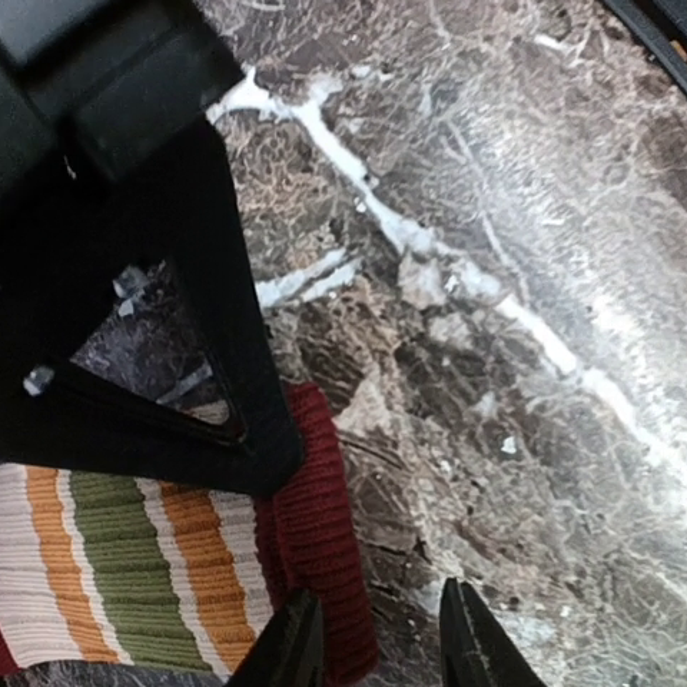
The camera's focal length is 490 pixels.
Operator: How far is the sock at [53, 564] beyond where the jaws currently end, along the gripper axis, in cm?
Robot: 2.3 centimeters
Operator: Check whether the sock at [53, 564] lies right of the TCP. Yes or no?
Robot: no
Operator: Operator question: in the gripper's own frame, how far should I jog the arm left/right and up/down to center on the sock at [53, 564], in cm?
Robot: 10.6 centimeters to the left / 3.0 centimeters down
